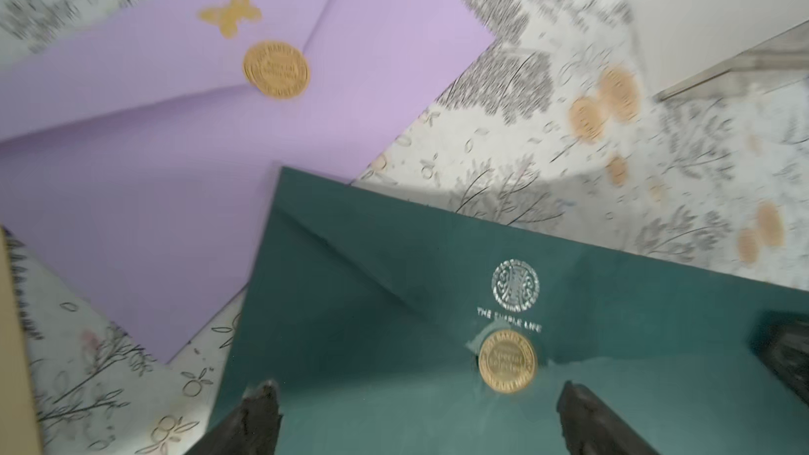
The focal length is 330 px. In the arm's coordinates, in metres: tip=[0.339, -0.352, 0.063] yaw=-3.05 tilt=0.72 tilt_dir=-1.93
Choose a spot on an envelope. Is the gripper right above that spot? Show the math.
Envelope: pixel (396, 324)
Going straight down, the gripper lands at: (373, 360)
Offset right in the image: about 0.008 m
Offset up in the image: about 0.013 m
Image right, in the arm's axes = (cos(yaw), sin(yaw)) = (cos(-3.05), sin(-3.05)) = (-0.996, -0.091)
Image up, in the arm's axes = (-sin(yaw), cos(yaw)) = (0.091, -0.996)
Move = offset right * image right + offset up * image up = 0.008 * (-0.996, -0.091) + 0.013 * (0.091, -0.996) = (-0.007, -0.014) m
New position = tip + move = (0.339, -0.352) + (-0.007, -0.014) = (0.332, -0.366) m
Length of the move = sqrt((-0.007)^2 + (-0.014)^2) = 0.016 m
Lined up (within 0.02 m)? 0.016 < 0.02, so yes
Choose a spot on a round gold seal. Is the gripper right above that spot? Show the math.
Round gold seal: pixel (507, 361)
Going straight down, the gripper lands at: (373, 360)
Offset right in the image: about 0.055 m
Offset up in the image: about -0.002 m
Image right, in the arm's axes = (cos(yaw), sin(yaw)) = (cos(-3.05), sin(-3.05)) = (-0.996, -0.091)
Image up, in the arm's axes = (-sin(yaw), cos(yaw)) = (0.091, -0.996)
Move = offset right * image right + offset up * image up = 0.055 * (-0.996, -0.091) + (-0.002) * (0.091, -0.996) = (-0.055, -0.003) m
New position = tip + move = (0.339, -0.352) + (-0.055, -0.003) = (0.284, -0.355) m
Length of the move = sqrt((-0.055)^2 + (-0.003)^2) = 0.055 m
Lined up (within 0.02 m)? 0.055 >= 0.02, so no
